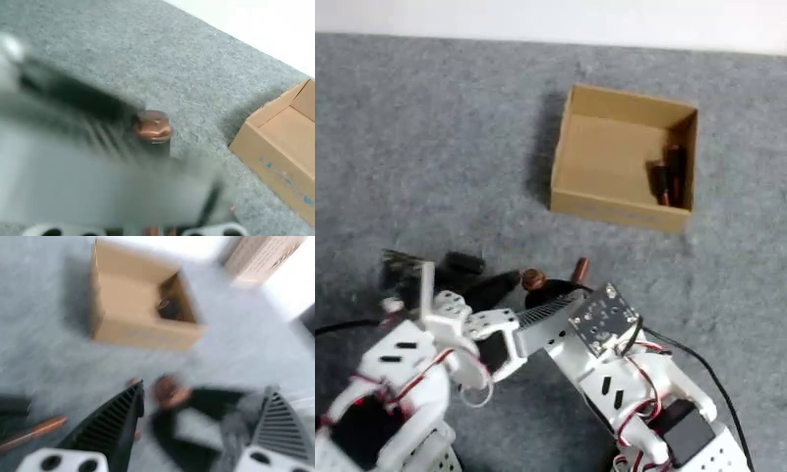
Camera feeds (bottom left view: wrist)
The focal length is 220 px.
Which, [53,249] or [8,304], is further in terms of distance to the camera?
[53,249]

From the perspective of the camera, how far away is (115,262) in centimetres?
36.5

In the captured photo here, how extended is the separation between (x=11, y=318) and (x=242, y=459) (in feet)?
0.948

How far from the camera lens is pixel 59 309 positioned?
12.07 inches

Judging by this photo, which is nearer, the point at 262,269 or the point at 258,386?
the point at 258,386

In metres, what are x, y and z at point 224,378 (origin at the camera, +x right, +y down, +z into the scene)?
(0.112, 0.042, 0.373)

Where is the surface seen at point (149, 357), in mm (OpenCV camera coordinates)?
(-11, 6, 326)

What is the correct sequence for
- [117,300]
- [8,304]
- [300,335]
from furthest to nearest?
[300,335] → [117,300] → [8,304]

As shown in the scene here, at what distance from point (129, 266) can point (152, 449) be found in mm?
289

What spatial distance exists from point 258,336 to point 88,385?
42.4cm

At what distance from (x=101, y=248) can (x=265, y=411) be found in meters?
0.334

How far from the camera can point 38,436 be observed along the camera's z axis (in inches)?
8.04

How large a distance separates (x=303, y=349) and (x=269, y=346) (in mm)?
150

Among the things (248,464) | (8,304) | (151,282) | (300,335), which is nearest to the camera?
(248,464)

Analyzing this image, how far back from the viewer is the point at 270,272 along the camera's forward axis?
0.659m

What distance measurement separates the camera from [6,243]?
338 mm

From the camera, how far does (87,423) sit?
9.2 centimetres

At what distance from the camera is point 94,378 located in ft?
0.867

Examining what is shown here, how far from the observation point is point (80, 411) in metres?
0.235

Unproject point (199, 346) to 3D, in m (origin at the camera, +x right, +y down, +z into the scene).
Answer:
(0.077, -0.013, 0.399)

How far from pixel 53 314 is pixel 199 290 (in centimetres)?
35.4

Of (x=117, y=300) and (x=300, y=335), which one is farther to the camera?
(x=300, y=335)

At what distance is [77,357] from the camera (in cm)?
27.2
